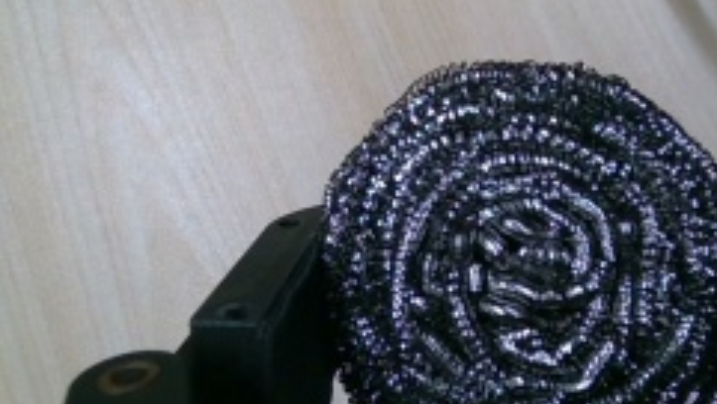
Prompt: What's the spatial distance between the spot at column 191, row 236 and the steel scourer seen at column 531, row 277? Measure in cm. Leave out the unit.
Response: 12.0

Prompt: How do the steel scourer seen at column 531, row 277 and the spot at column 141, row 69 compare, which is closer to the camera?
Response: steel scourer seen at column 531, row 277

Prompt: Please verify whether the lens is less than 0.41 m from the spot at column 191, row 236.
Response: yes

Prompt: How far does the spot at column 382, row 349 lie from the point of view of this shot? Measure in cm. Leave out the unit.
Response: 8.4

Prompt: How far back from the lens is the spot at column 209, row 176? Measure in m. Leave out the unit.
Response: 0.180

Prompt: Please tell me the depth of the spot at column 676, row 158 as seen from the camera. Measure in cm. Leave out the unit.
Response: 7.7

